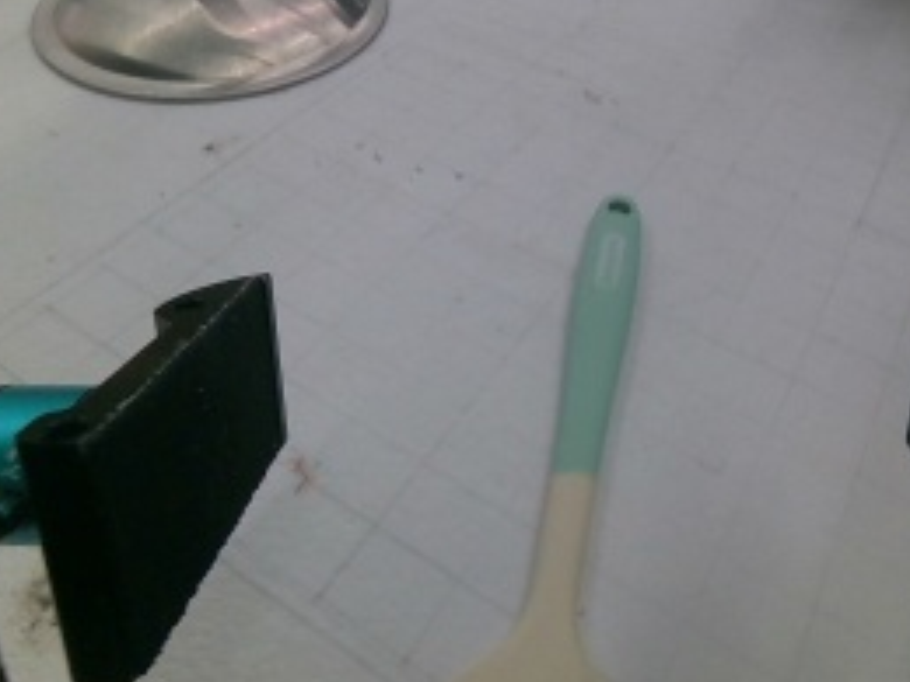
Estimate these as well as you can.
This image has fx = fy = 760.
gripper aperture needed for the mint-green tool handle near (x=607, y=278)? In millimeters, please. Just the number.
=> 17
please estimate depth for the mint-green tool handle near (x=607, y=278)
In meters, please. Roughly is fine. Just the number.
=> 0.24
